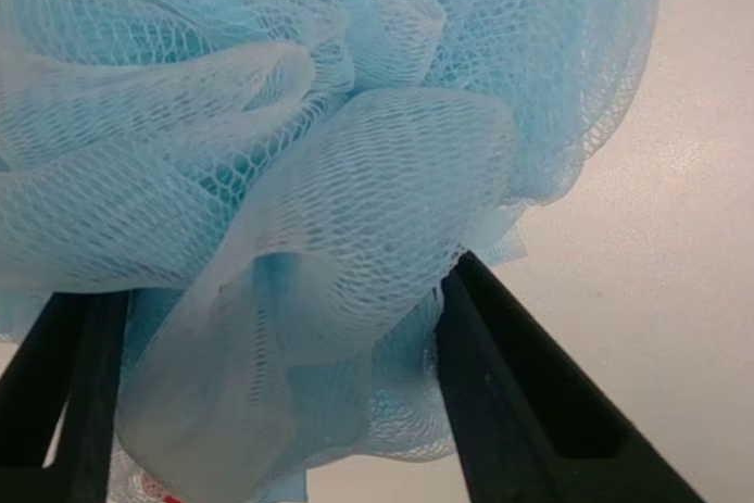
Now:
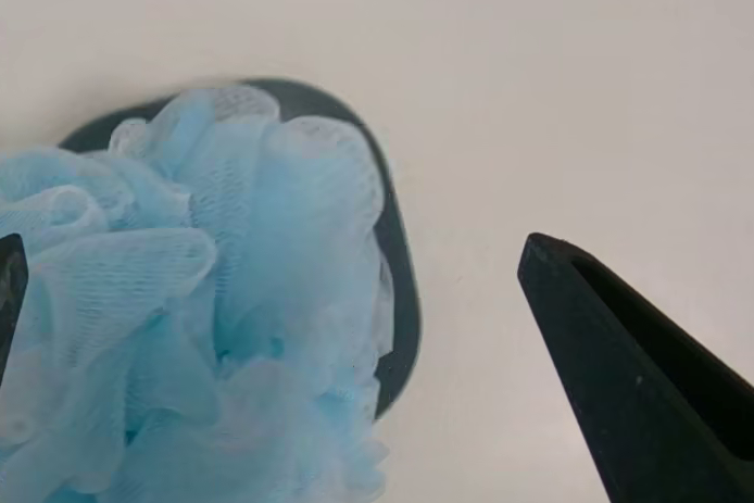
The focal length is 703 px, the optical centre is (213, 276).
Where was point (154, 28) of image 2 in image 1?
out of view
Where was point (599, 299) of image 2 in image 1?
on the gripper
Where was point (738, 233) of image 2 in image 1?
out of view
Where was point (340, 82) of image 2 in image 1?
out of view
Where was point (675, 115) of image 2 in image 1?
out of view
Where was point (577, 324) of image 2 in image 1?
on the gripper
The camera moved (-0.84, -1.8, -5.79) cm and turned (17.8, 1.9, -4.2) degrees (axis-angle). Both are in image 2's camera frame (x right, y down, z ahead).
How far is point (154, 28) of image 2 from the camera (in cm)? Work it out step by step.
Same point in image 1: out of view, so can't triangulate
Estimated depth ≈ 27.9 cm
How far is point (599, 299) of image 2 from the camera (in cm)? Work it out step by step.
Same point in image 1: it moves with the camera, so can't triangulate
Estimated depth ≈ 10.3 cm
